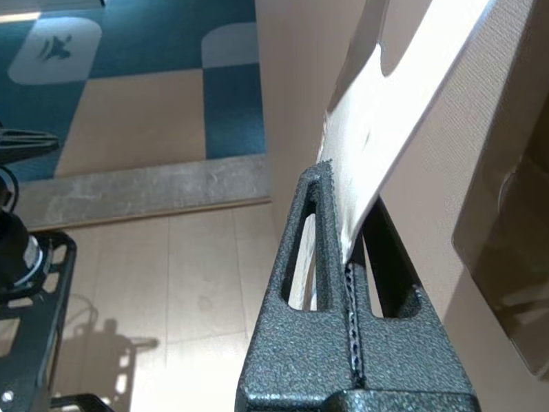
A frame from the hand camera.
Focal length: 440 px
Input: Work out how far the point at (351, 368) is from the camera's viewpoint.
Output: 0.07 m
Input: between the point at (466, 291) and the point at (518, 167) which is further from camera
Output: The point at (466, 291)
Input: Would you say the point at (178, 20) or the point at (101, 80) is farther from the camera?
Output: The point at (178, 20)
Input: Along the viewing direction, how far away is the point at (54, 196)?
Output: 1.52 m
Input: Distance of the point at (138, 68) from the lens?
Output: 2.09 m
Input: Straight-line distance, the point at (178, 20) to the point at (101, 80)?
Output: 0.64 m
